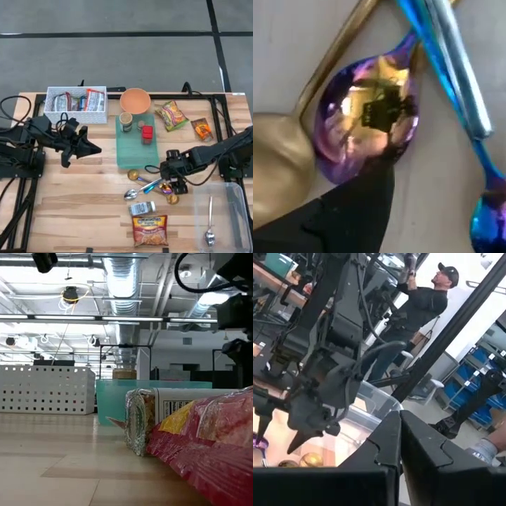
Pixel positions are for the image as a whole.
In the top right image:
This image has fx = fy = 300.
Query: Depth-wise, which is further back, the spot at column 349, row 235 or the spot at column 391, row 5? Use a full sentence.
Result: Given the spot at column 349, row 235 and the spot at column 391, row 5, the farther one from the lens is the spot at column 391, row 5.
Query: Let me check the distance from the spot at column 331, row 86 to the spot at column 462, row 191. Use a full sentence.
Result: The estimated distance from the spot at column 462, row 191 to the spot at column 331, row 86 is 3.1 inches.
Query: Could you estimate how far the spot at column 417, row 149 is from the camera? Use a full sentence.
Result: Measured from the camera, the spot at column 417, row 149 is 5.8 inches away.
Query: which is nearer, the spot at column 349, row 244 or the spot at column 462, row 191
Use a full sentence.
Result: Looking at the spot at column 349, row 244 and the spot at column 462, row 191, the camera sits closer to the spot at column 349, row 244.
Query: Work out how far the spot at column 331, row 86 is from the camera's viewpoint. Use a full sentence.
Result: The spot at column 331, row 86 has a depth from the camera of 5.6 inches.
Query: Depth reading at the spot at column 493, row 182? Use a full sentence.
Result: The spot at column 493, row 182 appears at a camera distance of 5.1 inches.
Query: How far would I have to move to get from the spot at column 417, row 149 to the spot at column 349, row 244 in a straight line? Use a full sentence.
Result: Measured in 3D, the distance from the spot at column 417, row 149 to the spot at column 349, row 244 is 3.1 inches.
